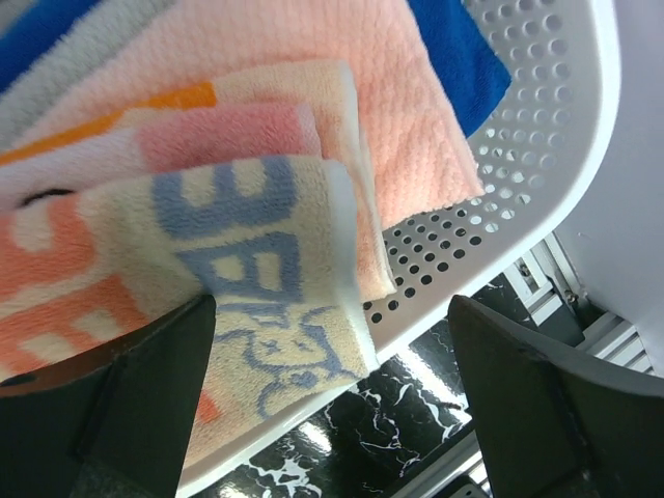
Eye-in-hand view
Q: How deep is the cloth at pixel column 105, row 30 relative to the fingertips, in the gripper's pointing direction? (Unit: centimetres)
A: 7.2 cm or so.
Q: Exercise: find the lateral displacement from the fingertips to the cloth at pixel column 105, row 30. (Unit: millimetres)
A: 80 mm left.
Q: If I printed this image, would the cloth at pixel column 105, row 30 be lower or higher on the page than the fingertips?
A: The cloth at pixel column 105, row 30 is higher in the image.
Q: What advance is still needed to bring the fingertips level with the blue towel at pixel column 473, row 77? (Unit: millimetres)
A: Approximately 119 mm.
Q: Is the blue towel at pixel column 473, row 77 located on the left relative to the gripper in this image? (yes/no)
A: No.
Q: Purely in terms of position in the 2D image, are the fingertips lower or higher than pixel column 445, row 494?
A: The fingertips are higher in the 2D image.
